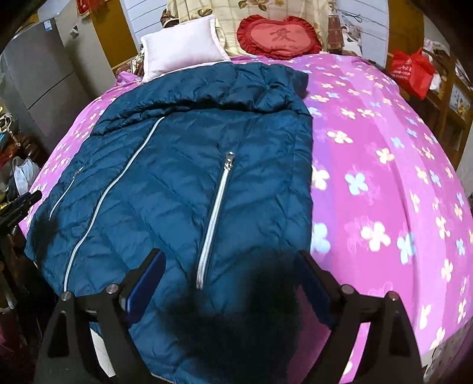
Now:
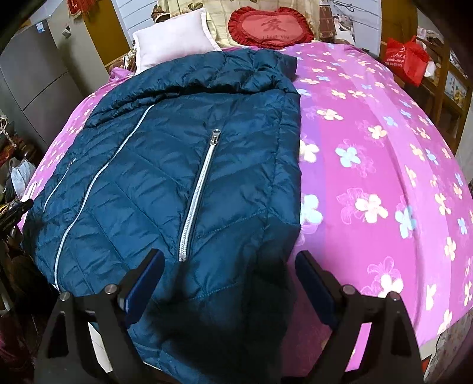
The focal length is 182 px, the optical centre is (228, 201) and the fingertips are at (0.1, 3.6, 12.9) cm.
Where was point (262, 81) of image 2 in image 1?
[276, 100]
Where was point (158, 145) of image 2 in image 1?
[171, 165]
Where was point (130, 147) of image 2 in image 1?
[141, 164]
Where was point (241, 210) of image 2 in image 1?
[256, 241]
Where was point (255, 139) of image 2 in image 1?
[269, 166]
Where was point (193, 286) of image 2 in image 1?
[211, 312]
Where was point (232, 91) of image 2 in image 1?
[244, 109]
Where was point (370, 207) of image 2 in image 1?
[375, 235]
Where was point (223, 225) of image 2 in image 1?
[239, 256]
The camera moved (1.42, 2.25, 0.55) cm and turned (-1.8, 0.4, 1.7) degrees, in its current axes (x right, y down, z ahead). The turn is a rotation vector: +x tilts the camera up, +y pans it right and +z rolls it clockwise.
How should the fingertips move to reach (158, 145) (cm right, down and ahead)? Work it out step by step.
In image 1: (171, 165)
Lens distortion: too large to triangulate
Depth by eye: about 21.8 cm
Right of the camera: about -9.2 cm
Down from the camera: about -7.4 cm
Offset = (right, down, depth) - fingertips = (-9.2, -7.4, 21.8) - (0.1, 3.6, 12.9) = (-9.3, -11.0, 8.9) cm
If I closed now, would that point be between the fingertips? no
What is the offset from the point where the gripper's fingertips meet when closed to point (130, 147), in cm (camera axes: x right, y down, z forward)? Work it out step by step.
In image 1: (141, 164)
Lens distortion: too large to triangulate
Depth by eye: about 23.6 cm
Right of the camera: about -14.7 cm
Down from the camera: about -8.2 cm
Offset = (right, down, depth) - fingertips = (-14.7, -8.2, 23.6) - (0.1, 3.6, 12.9) = (-14.8, -11.8, 10.7) cm
If I closed now, would that point be between the fingertips? no
